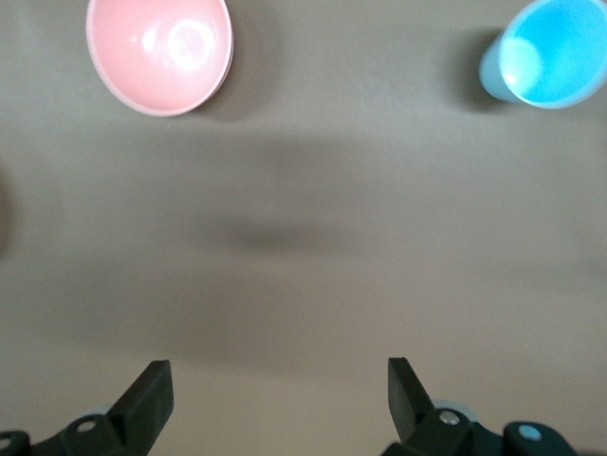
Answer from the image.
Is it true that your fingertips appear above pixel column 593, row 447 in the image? Yes
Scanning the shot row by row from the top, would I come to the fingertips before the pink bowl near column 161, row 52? No
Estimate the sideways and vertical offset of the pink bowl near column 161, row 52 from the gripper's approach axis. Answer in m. Left 0.134 m / up 0.215 m
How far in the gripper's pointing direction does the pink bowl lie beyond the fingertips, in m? Roughly 0.236 m
